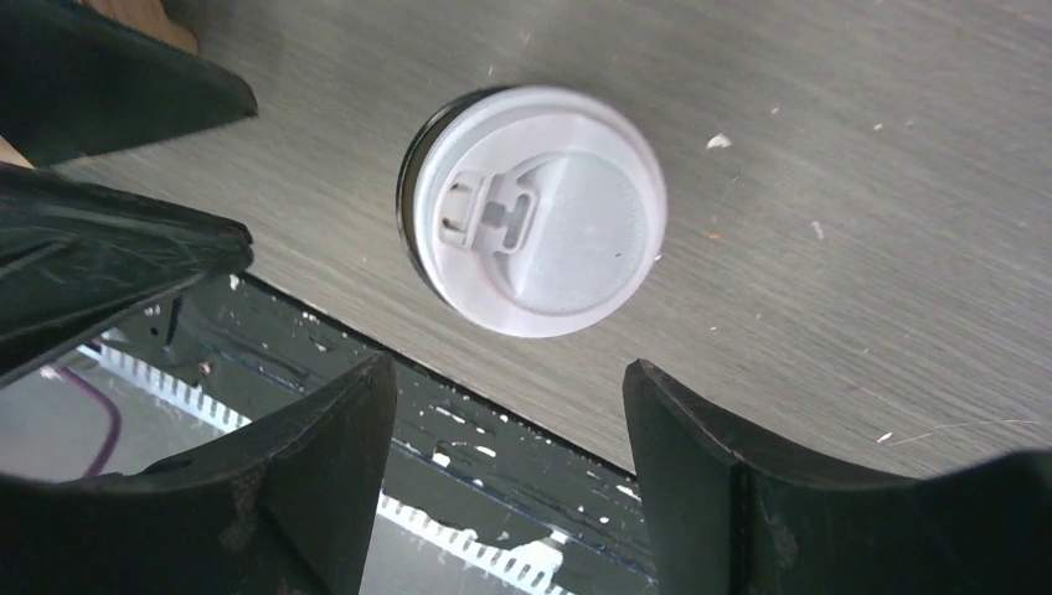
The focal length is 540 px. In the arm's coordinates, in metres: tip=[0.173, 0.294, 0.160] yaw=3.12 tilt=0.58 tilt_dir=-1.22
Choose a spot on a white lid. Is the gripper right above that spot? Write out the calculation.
White lid: at (539, 198)
Where the gripper would land: (540, 313)
Offset right in the image ≈ -0.001 m
Offset up in the image ≈ 0.041 m
Image right, in the arm's axes = (cos(yaw), sin(yaw)) = (cos(3.12), sin(3.12)) = (-1.000, 0.022)
Image up, in the arm's axes = (-sin(yaw), cos(yaw)) = (-0.022, -1.000)
Move = offset right × image right + offset up × image up = -0.001 × (-1.000, 0.022) + 0.041 × (-0.022, -1.000) = (0.000, -0.041) m
New position = tip + move = (0.173, 0.294) + (0.000, -0.041) = (0.173, 0.253) m
Distance to move = √(0.000² + (-0.041)²) = 0.041 m
Lined up (within 0.02 m)? 0.041 ≥ 0.02, so no
